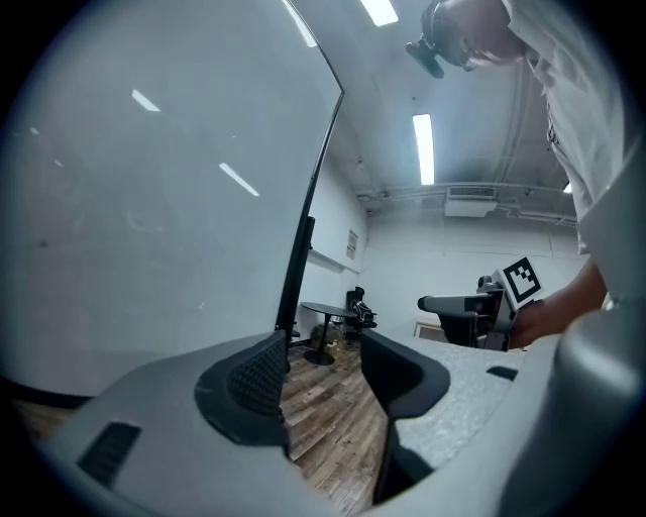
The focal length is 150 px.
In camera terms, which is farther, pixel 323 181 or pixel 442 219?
pixel 442 219

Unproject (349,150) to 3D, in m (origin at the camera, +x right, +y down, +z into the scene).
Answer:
(0.377, -1.790, 2.213)

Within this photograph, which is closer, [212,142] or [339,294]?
[212,142]

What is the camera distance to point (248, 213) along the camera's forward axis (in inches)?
7.84

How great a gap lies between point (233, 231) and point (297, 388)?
1739mm

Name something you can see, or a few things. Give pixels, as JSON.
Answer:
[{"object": "board", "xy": [151, 182]}]

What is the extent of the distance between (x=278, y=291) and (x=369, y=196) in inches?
140.13

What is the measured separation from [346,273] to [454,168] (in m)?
3.13

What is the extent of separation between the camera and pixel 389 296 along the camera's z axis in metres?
3.31

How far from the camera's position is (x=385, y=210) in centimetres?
390.6

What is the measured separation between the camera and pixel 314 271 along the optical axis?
2442mm

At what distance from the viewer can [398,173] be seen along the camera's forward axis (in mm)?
2680

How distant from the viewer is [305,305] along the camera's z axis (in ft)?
6.52

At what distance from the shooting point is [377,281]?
356.5 centimetres

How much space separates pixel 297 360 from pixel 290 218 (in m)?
2.15

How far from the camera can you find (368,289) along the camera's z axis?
11.859 ft

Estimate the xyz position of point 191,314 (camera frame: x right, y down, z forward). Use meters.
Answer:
(-0.161, 0.067, 0.139)

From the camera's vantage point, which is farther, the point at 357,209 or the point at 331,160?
the point at 357,209
